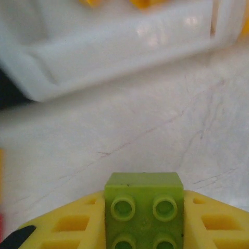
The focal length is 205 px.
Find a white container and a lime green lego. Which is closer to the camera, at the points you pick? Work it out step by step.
White container: at (125, 52), depth ≈ 10.5 cm
Lime green lego: at (144, 206), depth ≈ 8.2 cm
Comparison: 8.2 < 10.5
Closer: lime green lego
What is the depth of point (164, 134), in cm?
14.4
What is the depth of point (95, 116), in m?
0.143
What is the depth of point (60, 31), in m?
0.138
